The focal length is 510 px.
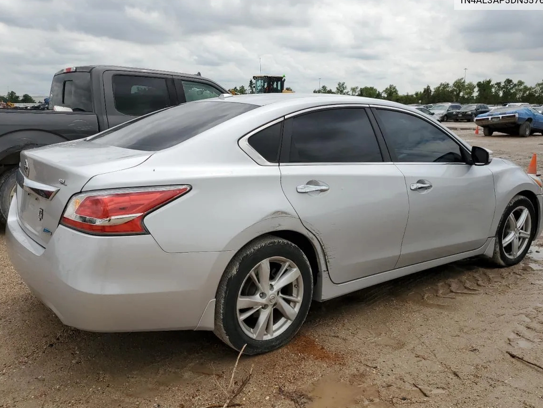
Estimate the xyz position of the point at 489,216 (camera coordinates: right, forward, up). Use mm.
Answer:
(1902, 4448, -110)

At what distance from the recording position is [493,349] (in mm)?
3258

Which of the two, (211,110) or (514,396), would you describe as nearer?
(514,396)

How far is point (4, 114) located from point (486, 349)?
5240 mm

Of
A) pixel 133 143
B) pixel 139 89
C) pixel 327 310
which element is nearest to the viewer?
pixel 133 143

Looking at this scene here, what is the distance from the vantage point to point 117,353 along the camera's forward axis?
3123 millimetres

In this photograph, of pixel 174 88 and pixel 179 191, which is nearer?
pixel 179 191

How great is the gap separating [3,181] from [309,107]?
392 cm

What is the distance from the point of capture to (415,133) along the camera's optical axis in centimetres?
403

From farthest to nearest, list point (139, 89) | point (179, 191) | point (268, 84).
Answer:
point (268, 84) → point (139, 89) → point (179, 191)

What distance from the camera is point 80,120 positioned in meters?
6.02

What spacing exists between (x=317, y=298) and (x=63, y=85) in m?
5.08

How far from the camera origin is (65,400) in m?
2.61

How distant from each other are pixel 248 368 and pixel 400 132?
6.95 feet

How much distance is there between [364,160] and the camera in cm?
356

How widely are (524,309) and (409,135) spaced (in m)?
1.60

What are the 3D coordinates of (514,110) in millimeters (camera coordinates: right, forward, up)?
(10917, 23016, 4205)

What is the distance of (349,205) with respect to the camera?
3.31 metres

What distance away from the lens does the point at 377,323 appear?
11.9ft

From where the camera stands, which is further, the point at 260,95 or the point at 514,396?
the point at 260,95

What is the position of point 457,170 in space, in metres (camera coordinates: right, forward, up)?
(1.51, 4.16, 0.27)

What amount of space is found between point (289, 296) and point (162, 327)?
2.77ft

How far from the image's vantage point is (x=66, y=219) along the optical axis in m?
2.55
